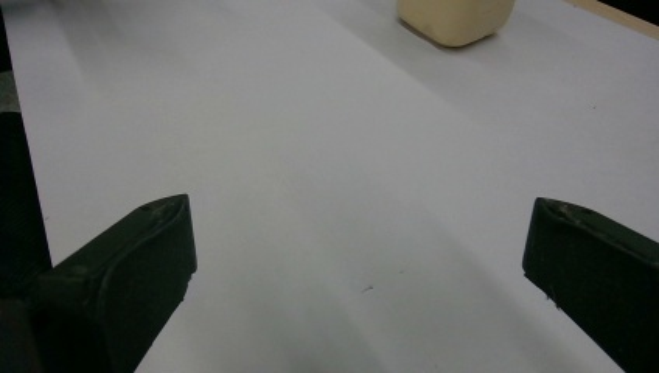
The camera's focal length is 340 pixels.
- please estimate depth for the surface at (631,348)
Answer in a sentence.
- It's roughly 6.4 centimeters from the lens.
- What is the distance between the surface at (420,167) and the surface at (617,139), measured point to point? Answer in a sentence.
- They're about 14.6 centimeters apart.
- Measure the straight-line distance from the surface at (550,108) to the surface at (512,22). Tell me briefly.
- About 13.0 centimeters, straight-line.
- Please report the distance between the lens and the surface at (512,22). Answer in a sentence.
- I'd estimate 32.9 centimeters.
